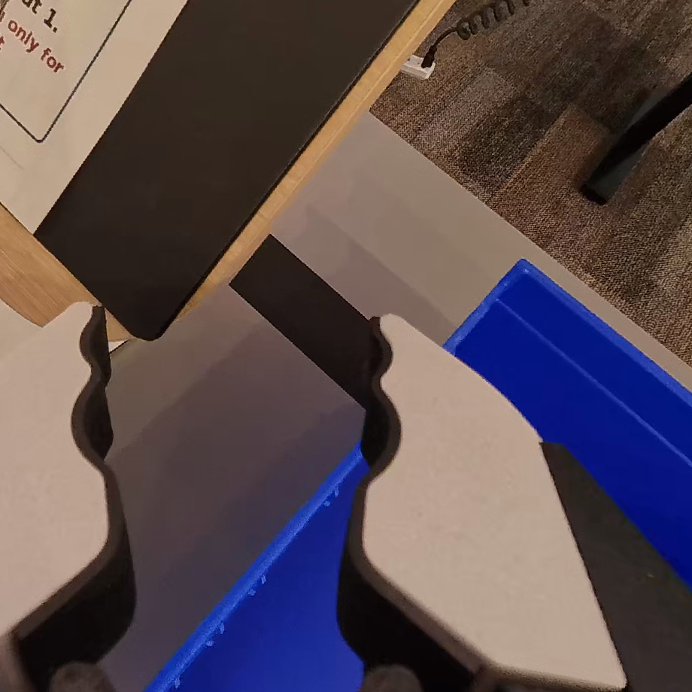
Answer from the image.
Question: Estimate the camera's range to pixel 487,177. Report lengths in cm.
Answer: Roughly 167.7 centimeters from the viewpoint.

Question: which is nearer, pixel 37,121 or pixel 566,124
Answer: Pixel 37,121 is nearer the lens.

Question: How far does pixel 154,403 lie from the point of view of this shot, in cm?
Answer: Pixel 154,403 sits about 31.4 centimeters away.

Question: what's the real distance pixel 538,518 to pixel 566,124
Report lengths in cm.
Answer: Estimated: 198.4 centimeters.

